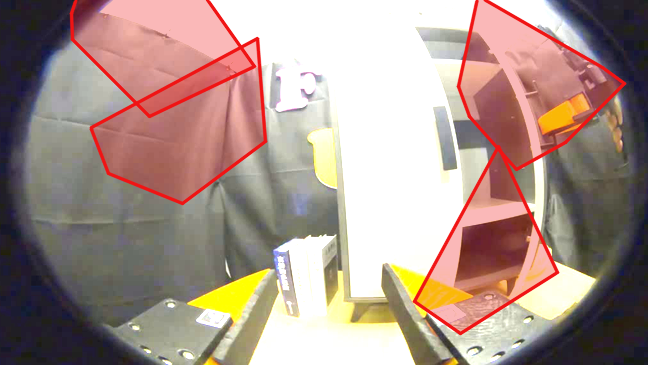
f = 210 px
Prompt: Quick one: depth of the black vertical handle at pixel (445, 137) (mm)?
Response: 375 millimetres

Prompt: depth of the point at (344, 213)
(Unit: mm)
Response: 467 millimetres

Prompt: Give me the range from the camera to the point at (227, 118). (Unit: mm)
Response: 1172 millimetres

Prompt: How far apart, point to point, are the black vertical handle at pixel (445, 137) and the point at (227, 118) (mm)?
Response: 1253 millimetres

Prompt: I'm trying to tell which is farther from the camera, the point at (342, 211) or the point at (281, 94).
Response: the point at (281, 94)

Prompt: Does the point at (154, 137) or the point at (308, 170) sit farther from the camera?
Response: the point at (308, 170)

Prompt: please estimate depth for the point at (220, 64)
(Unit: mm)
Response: 1070 millimetres

